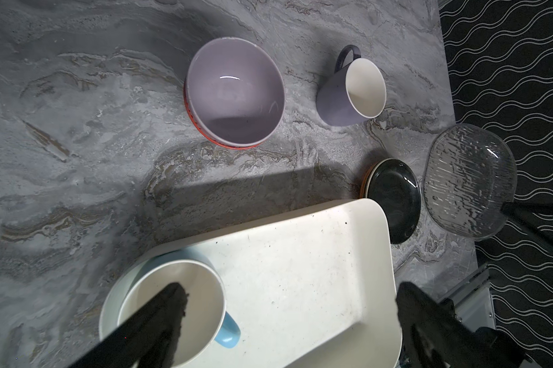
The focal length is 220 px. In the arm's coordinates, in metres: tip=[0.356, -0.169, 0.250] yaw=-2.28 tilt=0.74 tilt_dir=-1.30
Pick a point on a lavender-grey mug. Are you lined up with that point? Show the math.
Lavender-grey mug: pixel (342, 100)
Spot straight below the gripper: (217, 235)
Offset right in the image ≈ 0.174 m
Offset up in the image ≈ 0.174 m
Image right, in the arm's axes = (cos(yaw), sin(yaw)) = (cos(-2.28), sin(-2.28)) = (-0.651, -0.759)
Image up, in the arm's axes = (-sin(yaw), cos(yaw)) = (0.759, -0.651)
Move = offset right * image right + offset up * image up = 0.174 * (-0.651, -0.759) + 0.174 * (0.759, -0.651) = (0.019, -0.245) m
New position = tip + move = (0.356, -0.169) + (0.019, -0.245) = (0.375, -0.414) m
Length of the move = sqrt(0.019^2 + (-0.245)^2) = 0.246 m
Lined up (within 0.02 m)? 0.246 >= 0.02, so no
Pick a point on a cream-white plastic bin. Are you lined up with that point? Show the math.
Cream-white plastic bin: pixel (302, 264)
Spot straight below the gripper: (217, 235)
Offset right in the image ≈ 0.147 m
Offset up in the image ≈ -0.062 m
Image right, in the arm's axes = (cos(yaw), sin(yaw)) = (cos(-2.28), sin(-2.28)) = (-0.651, -0.759)
Image up, in the arm's axes = (-sin(yaw), cos(yaw)) = (0.759, -0.651)
Move = offset right * image right + offset up * image up = 0.147 * (-0.651, -0.759) + (-0.062) * (0.759, -0.651) = (-0.143, -0.071) m
New position = tip + move = (0.356, -0.169) + (-0.143, -0.071) = (0.213, -0.240) m
Length of the move = sqrt((-0.143)^2 + (-0.071)^2) = 0.160 m
Lined up (within 0.02 m)? 0.160 >= 0.02, so no
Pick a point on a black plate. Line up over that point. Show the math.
Black plate: pixel (392, 189)
Spot straight below the gripper: (217, 235)
Offset right in the image ≈ 0.352 m
Offset up in the image ≈ 0.053 m
Image right, in the arm's axes = (cos(yaw), sin(yaw)) = (cos(-2.28), sin(-2.28)) = (-0.651, -0.759)
Image up, in the arm's axes = (-sin(yaw), cos(yaw)) = (0.759, -0.651)
Move = offset right * image right + offset up * image up = 0.352 * (-0.651, -0.759) + 0.053 * (0.759, -0.651) = (-0.189, -0.302) m
New position = tip + move = (0.356, -0.169) + (-0.189, -0.302) = (0.167, -0.471) m
Length of the move = sqrt((-0.189)^2 + (-0.302)^2) = 0.356 m
Lined up before the move (within 0.02 m)? 0.356 >= 0.02, so no
